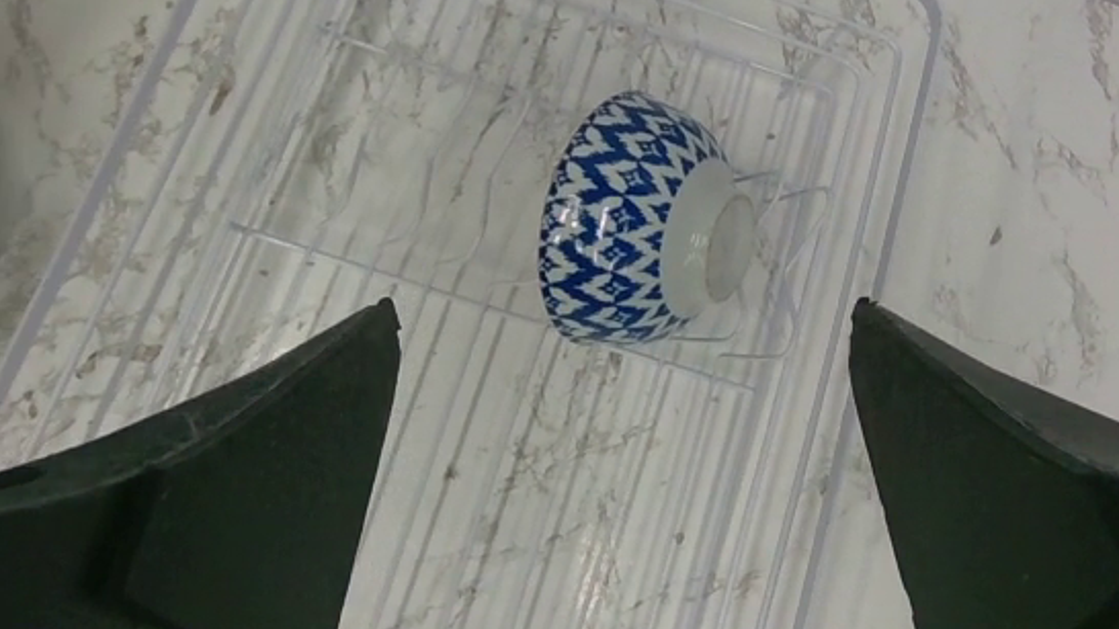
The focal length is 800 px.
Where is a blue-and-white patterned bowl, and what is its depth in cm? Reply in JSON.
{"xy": [646, 228], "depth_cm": 30.9}
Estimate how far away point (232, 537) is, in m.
0.088
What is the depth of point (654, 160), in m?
0.315
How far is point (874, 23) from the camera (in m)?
0.479
